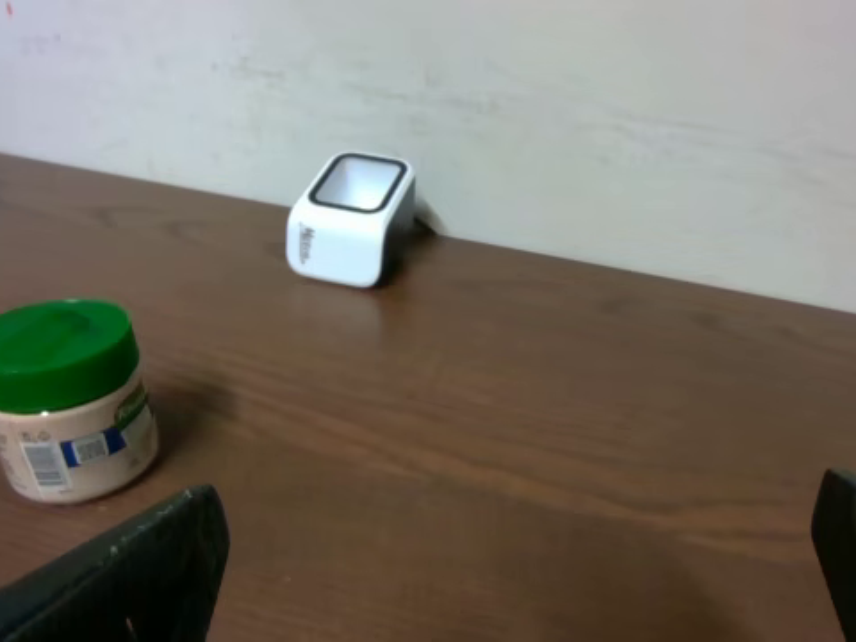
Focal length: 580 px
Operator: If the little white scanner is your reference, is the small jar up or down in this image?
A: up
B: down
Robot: B
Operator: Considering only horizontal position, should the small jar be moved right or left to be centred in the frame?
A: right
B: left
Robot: A
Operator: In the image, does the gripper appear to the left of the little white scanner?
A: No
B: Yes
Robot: A
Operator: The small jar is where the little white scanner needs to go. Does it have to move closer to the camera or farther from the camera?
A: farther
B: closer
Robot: B
